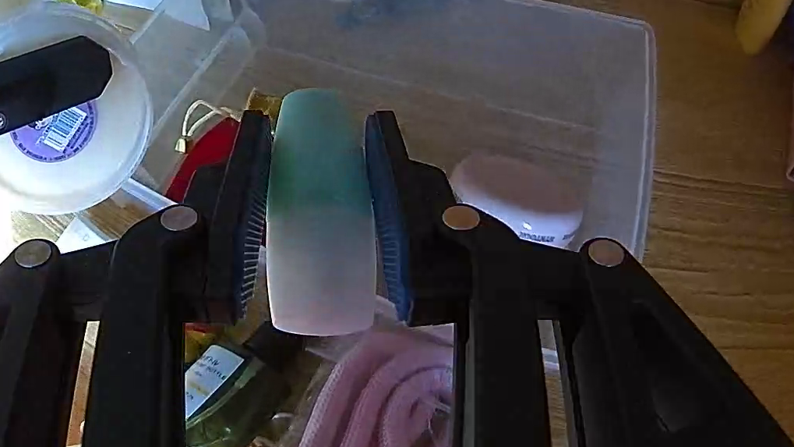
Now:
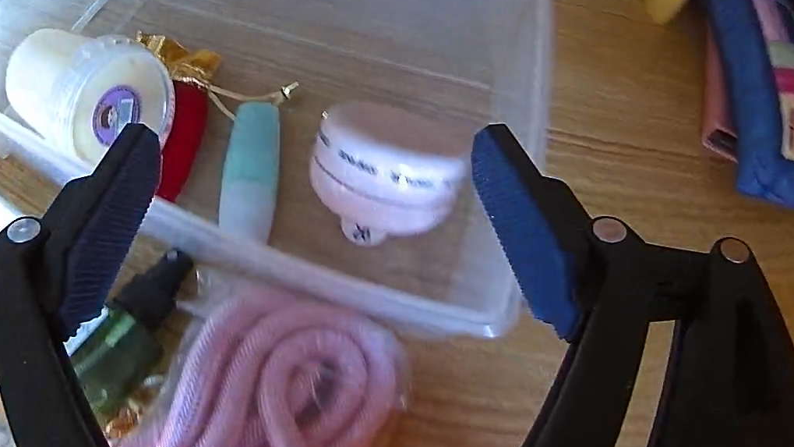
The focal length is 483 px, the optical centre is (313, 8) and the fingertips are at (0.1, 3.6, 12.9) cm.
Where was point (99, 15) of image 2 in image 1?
[214, 64]
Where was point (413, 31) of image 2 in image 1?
[521, 79]
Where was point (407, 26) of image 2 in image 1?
[515, 73]
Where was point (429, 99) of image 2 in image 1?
[539, 145]
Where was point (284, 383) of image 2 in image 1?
[404, 417]
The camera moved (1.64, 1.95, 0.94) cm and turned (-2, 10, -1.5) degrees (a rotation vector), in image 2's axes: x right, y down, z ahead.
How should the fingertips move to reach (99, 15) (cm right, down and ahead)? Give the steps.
Match in image 1: (214, 64)
Lens distortion: small
Corrected for the turn = (214, 64) rotated by (2, -10, 1.5) degrees = (121, 46)
Shift in y = 46 − 15 = 31 px
Pixels from centre = 46 − 8 = 38 px
Depth = (focal length × move down − pixels from centre × move ahead) / shift = (483 × 1.95 − 38 × 0.94) / 31 = (941.85 − 35.72) / 31 = 906.13 / 31 = 29.2 cm
Right of the camera ≈ -13.9 cm
Down from the camera ≈ 0.4 cm
From the fingertips = (right, down, depth) − fingertips = (-13.9, 0.4, 29.2) − (0.1, 3.6, 12.9) = (-14.0, -3.2, 16.3) cm
Is that point where the fingertips would close? no
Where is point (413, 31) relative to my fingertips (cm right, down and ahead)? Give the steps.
Match in image 1: (521, 79)
Lens distortion: too large to triangulate
Depth by eye ≈ 26.4 cm
Right of the camera = (x − centre x) × depth / focal length = (413 − 313) × 26.4 / 483 = 5.5 cm
Down from the camera = (y − centre y) × depth / focal length = (31 − 8) × 26.4 / 483 = 1.3 cm
From the fingertips = (right, down, depth) − fingertips = (5.5, 1.3, 26.4) − (0.1, 3.6, 12.9) = (5.4, -2.3, 13.5) cm
Is that point where the fingertips would close? no
